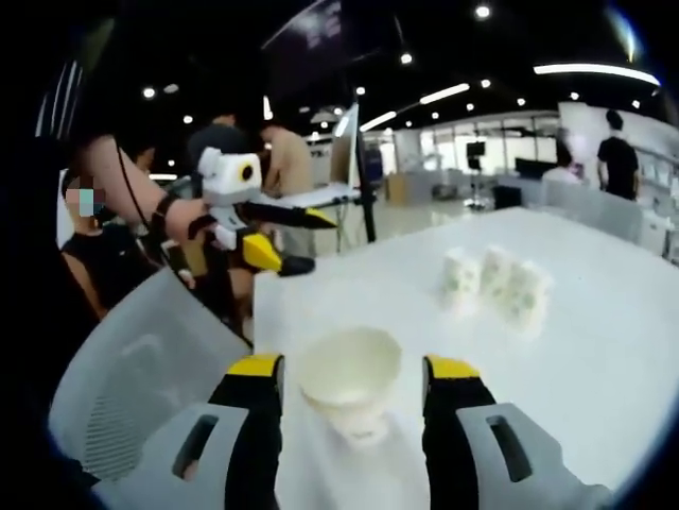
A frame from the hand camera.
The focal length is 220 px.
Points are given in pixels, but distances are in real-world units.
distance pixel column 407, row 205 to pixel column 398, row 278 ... 515.5 cm
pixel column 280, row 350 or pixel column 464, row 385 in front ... pixel column 464, row 385
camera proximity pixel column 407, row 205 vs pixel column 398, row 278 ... pixel column 398, row 278
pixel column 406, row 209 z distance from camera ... 493.3 cm
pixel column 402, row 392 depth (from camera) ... 20.4 cm
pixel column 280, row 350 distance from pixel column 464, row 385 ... 27.2 cm
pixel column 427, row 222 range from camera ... 382.4 cm
